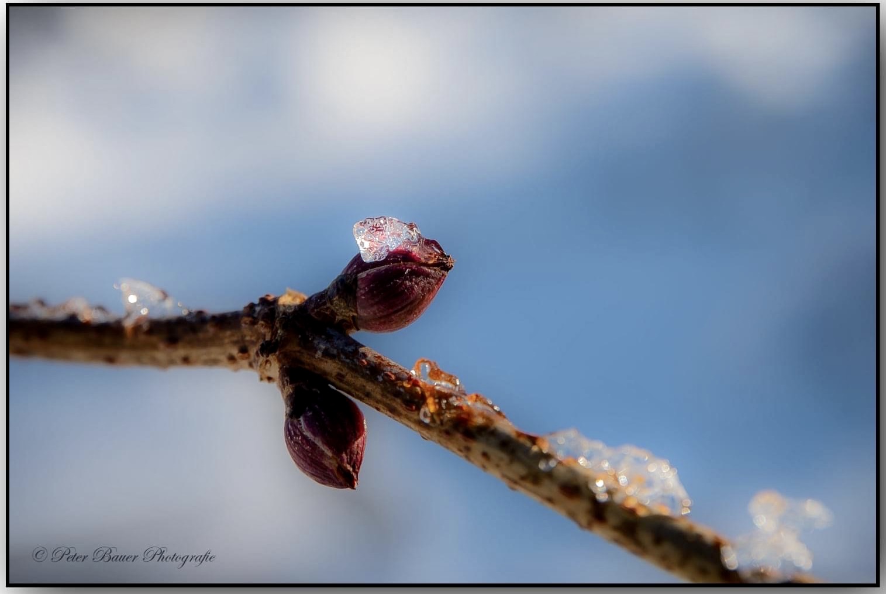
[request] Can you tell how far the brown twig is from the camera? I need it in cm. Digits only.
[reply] 6.5
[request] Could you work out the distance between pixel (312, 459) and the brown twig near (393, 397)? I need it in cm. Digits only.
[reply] 0.9
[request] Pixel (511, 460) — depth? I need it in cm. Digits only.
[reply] 6.0
